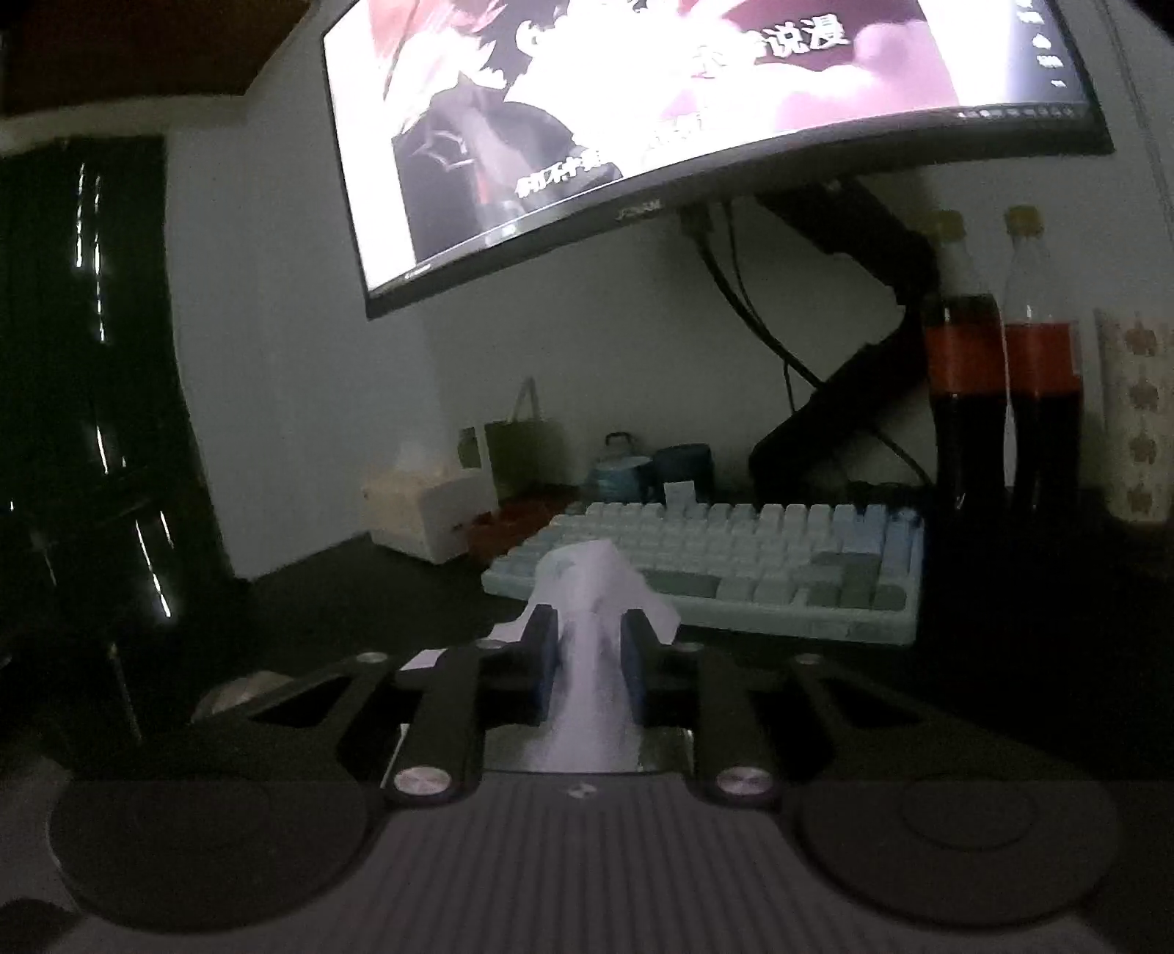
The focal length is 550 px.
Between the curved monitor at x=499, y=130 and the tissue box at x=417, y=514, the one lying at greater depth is the tissue box.
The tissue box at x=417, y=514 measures 85 millimetres across.
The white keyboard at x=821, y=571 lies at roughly 303 millimetres from the camera.
